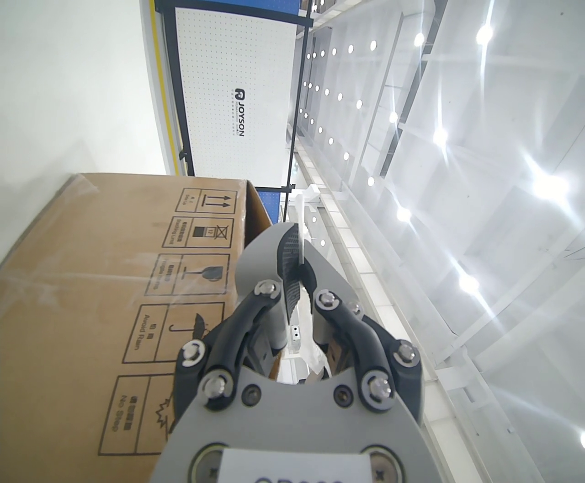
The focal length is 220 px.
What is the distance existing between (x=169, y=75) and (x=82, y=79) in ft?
7.267

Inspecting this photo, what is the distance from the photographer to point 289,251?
0.373ft

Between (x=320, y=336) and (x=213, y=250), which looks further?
(x=213, y=250)

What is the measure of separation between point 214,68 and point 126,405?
91.80 inches

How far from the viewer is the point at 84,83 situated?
0.194m

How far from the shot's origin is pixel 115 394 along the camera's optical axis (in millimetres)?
95

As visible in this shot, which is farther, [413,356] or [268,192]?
[268,192]

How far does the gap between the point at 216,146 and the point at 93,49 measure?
2162 mm

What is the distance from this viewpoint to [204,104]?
1900mm

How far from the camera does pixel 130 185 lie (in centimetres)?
18.9

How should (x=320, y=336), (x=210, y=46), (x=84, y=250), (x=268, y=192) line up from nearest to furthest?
(x=320, y=336), (x=84, y=250), (x=210, y=46), (x=268, y=192)

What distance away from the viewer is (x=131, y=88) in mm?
279

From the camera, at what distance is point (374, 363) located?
0.211 feet

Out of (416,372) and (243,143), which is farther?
(243,143)

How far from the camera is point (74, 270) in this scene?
0.130m

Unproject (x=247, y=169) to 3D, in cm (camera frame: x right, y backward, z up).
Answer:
(-54.2, -232.4, 77.2)

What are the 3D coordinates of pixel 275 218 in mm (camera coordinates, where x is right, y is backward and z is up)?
(-278, -2745, 296)

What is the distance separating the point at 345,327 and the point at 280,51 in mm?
2315

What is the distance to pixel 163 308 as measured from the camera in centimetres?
12.6

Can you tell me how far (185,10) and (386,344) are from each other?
2.427 m

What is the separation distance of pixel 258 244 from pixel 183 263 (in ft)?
0.237

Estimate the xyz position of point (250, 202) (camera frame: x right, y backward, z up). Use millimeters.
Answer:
(-48, -219, 40)

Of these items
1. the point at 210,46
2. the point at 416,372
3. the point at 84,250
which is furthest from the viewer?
the point at 210,46
